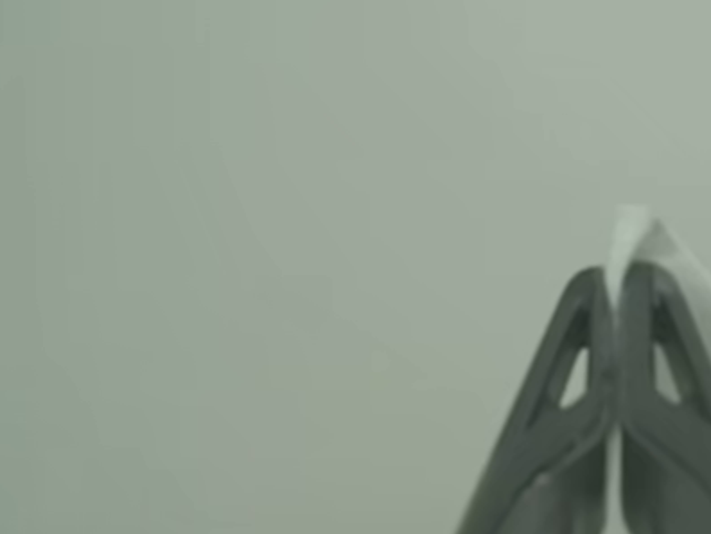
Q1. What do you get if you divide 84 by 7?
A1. 12

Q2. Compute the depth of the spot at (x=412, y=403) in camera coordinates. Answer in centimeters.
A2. About 51.1cm

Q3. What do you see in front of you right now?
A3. My dark gripper fingers are closed on a thin, white, slightly see-through piece of material, against a plain, pale grey-green background.

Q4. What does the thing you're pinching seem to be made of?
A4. Thin cloth, tissue or plastic film

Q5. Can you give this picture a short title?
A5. Gripper pinching something white

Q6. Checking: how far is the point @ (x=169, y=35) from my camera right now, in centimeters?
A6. About 48.3cm

